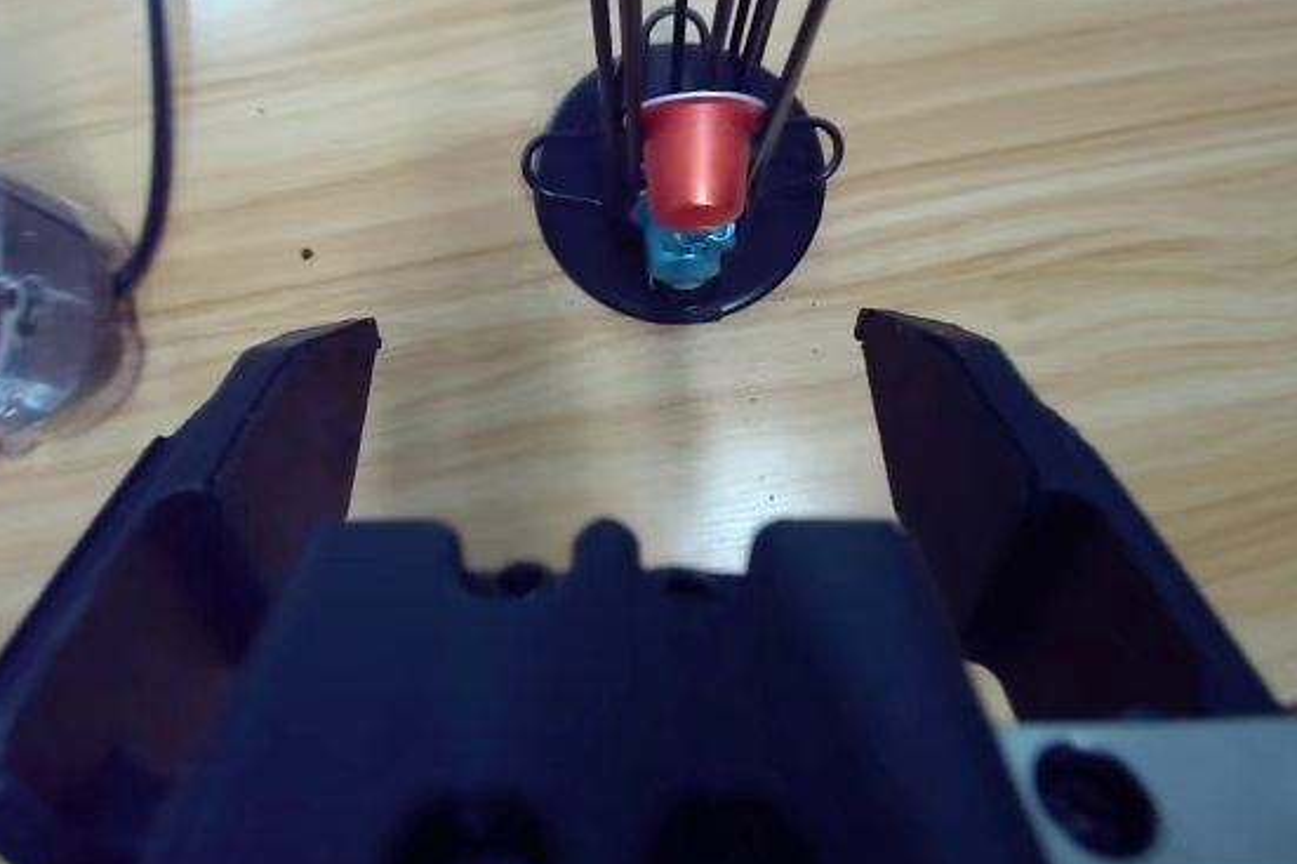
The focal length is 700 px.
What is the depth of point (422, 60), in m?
0.286
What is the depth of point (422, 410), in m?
0.266
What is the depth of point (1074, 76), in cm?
27.3
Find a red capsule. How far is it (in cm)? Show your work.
Pixel: (695, 135)
Opposite edges: (703, 92), (703, 231)
Span in pixels = 231 - 92 = 139 px
Real span ~ 3.3 cm
Distance = focal length * real span / span in pixels = 700 * 3.3 / 139 = 16.6 cm
